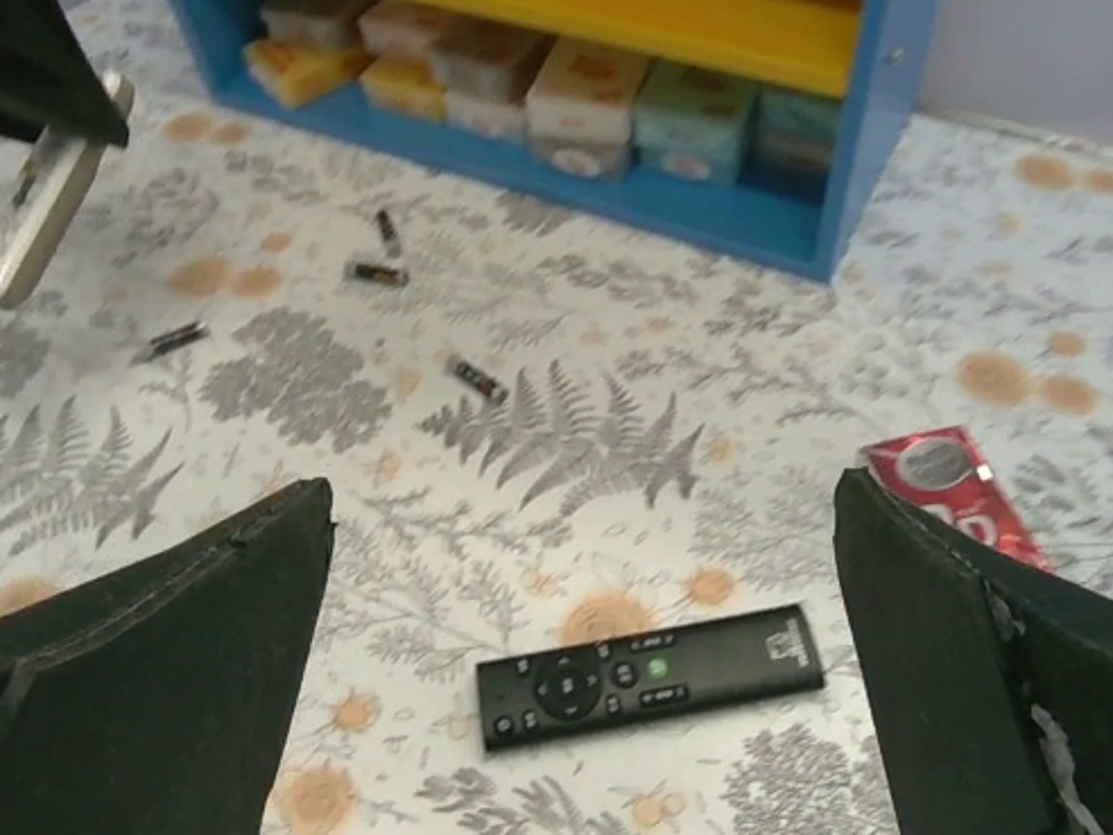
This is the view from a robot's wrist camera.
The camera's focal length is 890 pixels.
Input: Quick check: the black remote wider than 2 cm? Format: JSON
Output: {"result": true}
Input: how far is the red toothpaste box at pixel (x=935, y=469) from the black remote at pixel (x=743, y=657) in real life
Give it in centimetres. Format: JSON
Output: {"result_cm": 12.7}
Input: How far off is the black remote from whoever took this picture, in centimetres? Format: JSON
Output: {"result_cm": 39.1}
Input: Longest side of the black remote — how long, in centimetres? Format: JSON
Output: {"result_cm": 14.9}
